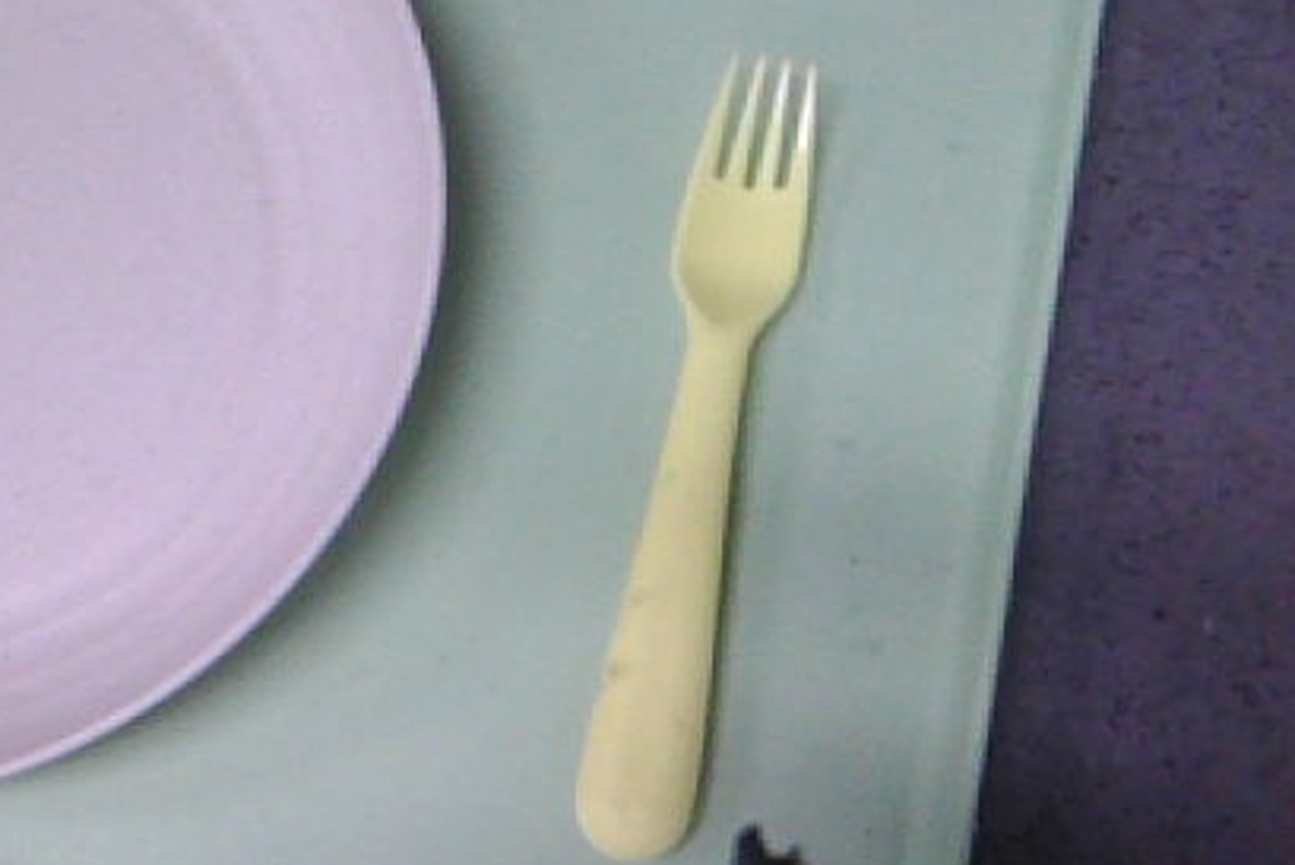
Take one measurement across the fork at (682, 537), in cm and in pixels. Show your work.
True span ≈ 16.3 cm
Edges: (621, 858), (772, 70)
Apparent span = √((772 - 621)² + (858 - 70)²) = 802 px
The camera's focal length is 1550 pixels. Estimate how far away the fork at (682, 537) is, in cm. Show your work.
Distance from the camera = focal length · true span / apparent span = 1550 · 16.3 / 802 = 31.5 cm
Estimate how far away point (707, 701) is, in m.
0.30
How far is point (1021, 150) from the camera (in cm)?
31.6
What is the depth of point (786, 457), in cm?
30.8
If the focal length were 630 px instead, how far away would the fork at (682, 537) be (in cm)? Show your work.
Distance from the camera = focal length · true span / apparent span = 630 · 16.3 / 802 = 12.8 cm
